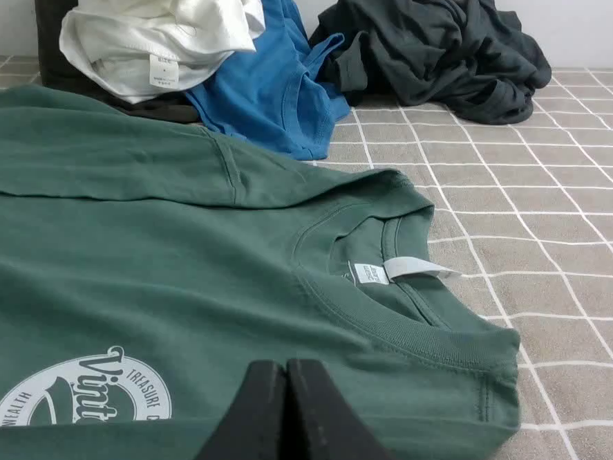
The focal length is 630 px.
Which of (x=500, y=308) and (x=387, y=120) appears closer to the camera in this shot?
(x=500, y=308)

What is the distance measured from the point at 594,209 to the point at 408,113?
0.21 m

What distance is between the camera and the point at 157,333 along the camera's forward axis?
34.0cm

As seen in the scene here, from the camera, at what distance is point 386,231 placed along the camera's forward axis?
44.8cm

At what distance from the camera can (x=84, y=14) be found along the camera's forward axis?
1.877 feet

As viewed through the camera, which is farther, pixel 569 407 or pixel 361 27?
pixel 361 27

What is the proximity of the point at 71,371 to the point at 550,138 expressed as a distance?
0.46 m

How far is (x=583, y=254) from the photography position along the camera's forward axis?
1.419ft

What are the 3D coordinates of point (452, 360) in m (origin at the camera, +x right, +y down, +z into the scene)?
(0.078, 0.070, 0.341)

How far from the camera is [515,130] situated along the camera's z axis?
603mm

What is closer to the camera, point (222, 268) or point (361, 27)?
point (222, 268)

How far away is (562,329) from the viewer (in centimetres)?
37.0

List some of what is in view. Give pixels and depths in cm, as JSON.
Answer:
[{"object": "logo", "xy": [86, 394], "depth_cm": 30.5}, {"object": "white neck label", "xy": [404, 268], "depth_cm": 40.8}]

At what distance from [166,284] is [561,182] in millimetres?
327

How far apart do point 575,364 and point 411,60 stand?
0.36 m

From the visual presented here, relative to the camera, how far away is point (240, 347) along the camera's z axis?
0.34 metres

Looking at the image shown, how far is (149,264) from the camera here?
15.60 inches

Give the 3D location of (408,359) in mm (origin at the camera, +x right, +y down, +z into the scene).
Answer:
(54, 70, 341)
